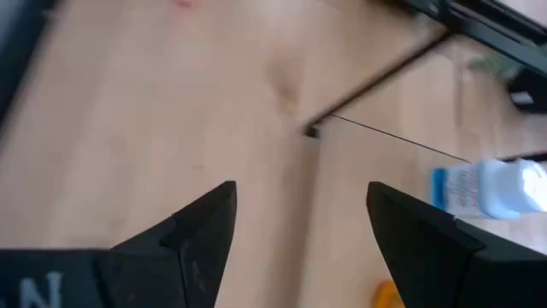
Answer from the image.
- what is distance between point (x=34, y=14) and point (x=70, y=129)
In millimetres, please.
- It comes to 107 mm.
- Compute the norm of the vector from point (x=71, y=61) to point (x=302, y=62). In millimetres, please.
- I'd say 227 mm.
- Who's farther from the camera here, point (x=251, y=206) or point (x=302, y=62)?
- point (x=302, y=62)
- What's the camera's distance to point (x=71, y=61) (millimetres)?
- About 238 mm.
